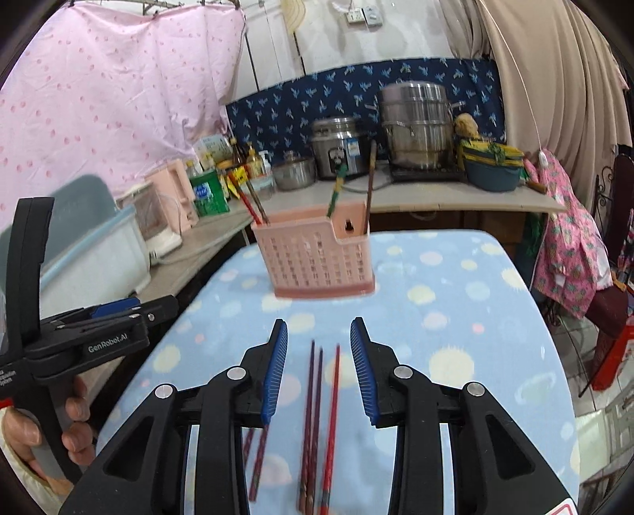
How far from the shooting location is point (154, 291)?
17.83 inches

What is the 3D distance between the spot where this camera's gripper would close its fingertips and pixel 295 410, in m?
0.192

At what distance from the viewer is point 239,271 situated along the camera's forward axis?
569 millimetres

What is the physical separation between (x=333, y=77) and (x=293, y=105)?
0.253 m

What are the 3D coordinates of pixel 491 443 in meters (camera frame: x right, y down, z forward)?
(0.047, 0.048, 0.041)

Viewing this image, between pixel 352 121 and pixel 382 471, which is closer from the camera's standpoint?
pixel 382 471

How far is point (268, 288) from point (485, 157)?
2.389ft

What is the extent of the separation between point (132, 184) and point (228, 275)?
0.553 m

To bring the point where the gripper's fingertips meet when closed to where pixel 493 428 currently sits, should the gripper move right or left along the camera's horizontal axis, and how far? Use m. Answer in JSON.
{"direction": "right", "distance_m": 0.051}

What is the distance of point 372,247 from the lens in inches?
21.30

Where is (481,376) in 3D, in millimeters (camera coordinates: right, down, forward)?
(200, 135, 230)

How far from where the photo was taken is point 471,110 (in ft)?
2.598

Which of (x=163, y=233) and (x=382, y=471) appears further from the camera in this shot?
(x=163, y=233)

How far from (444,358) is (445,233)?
357 mm

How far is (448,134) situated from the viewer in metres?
0.689

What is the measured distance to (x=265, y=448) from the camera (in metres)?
0.219

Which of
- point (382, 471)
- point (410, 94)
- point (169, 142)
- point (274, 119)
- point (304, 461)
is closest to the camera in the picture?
point (382, 471)

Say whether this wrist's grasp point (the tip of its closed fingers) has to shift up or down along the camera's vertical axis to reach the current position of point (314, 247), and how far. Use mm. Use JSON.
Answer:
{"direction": "up", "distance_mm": 66}

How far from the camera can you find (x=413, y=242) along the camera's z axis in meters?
0.520

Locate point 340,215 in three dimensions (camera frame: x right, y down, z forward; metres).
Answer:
(0.037, -0.085, 0.405)

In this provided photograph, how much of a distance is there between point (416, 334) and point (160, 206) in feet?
2.511

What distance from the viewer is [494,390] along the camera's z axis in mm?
207

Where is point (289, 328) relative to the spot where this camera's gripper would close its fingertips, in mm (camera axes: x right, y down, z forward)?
(-47, 63, 252)

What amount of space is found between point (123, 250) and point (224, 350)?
31.0 cm

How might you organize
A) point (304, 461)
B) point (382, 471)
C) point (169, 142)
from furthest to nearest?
point (169, 142)
point (304, 461)
point (382, 471)

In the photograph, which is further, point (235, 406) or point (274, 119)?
point (274, 119)

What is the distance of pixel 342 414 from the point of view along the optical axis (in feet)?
0.800
